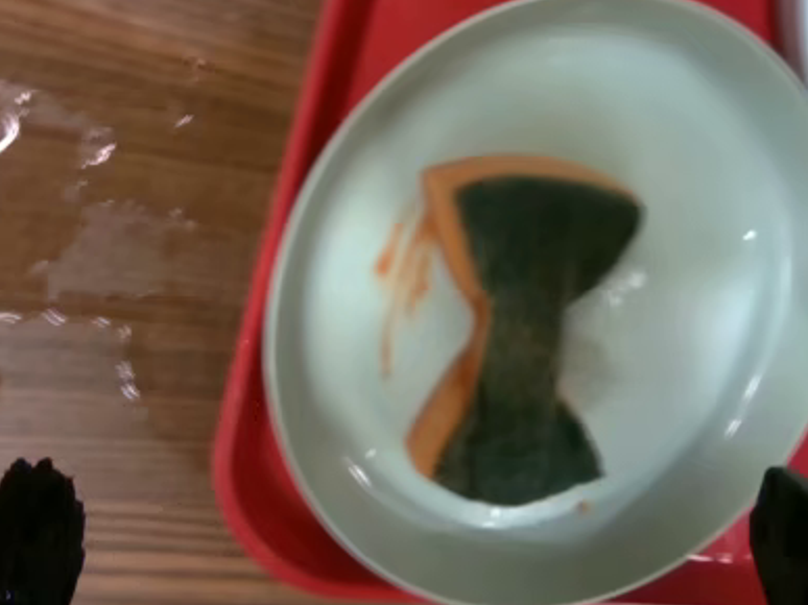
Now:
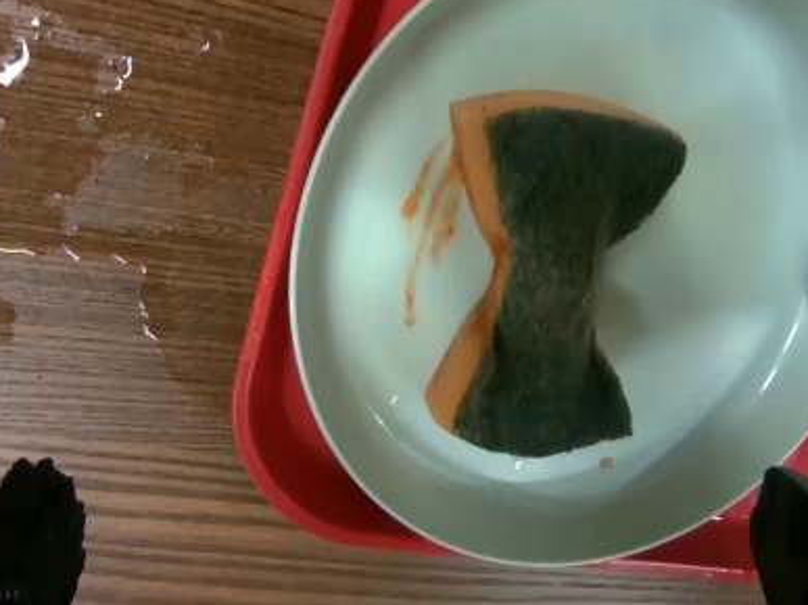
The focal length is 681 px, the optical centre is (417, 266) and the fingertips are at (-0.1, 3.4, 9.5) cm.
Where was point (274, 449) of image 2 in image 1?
[254, 503]
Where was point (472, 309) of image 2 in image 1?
[452, 363]
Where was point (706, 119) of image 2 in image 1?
[664, 179]
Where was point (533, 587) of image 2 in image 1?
out of view
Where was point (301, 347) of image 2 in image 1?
[281, 402]
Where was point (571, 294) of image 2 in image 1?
[541, 350]
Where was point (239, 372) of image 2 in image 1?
[219, 427]
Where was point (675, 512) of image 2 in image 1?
[652, 552]
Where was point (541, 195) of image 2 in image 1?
[510, 257]
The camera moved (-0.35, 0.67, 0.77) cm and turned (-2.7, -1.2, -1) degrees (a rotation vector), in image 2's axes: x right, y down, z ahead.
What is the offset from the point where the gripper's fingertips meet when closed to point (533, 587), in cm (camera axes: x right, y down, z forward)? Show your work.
Same point in image 1: out of view, so can't triangulate
Estimated depth ≈ 23.7 cm
Right of the camera = (x − centre x) × depth / focal length = (533 − 417) × 23.7 / 681 = 4.0 cm
Down from the camera = (y − centre y) × depth / focal length = (587 − 266) × 23.7 / 681 = 11.2 cm
Offset = (right, down, depth) − fingertips = (4.0, 11.2, 23.7) − (-0.1, 3.4, 9.5) = (4.1, 7.8, 14.2) cm
Between the fingers? no
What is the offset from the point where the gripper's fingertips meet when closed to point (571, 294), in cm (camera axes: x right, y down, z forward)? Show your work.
Same point in image 1: (541, 350)
Lens distortion: small
Without the rotation = (541, 350) rotated by (2.7, 1.2, 1) degrees = (554, 320)
Disparity in y = 320 − 294 = 26 px
Pixels from centre = 320 − 266 = 54 px
Depth = (focal length × move down − pixels from centre × move ahead) / disparity = (681 × 0.67 − 54 × 0.77) / 26 = (456.27 − 41.58) / 26 = 414.69 / 26 = 15.9 cm
Right of the camera = (x − centre x) × depth / focal length = (571 − 417) × 15.9 / 681 = 3.6 cm
Down from the camera = (y − centre y) × depth / focal length = (294 − 266) × 15.9 / 681 = 0.7 cm
Offset = (right, down, depth) − fingertips = (3.6, 0.7, 15.9) − (-0.1, 3.4, 9.5) = (3.7, -2.7, 6.4) cm
Between the fingers? no
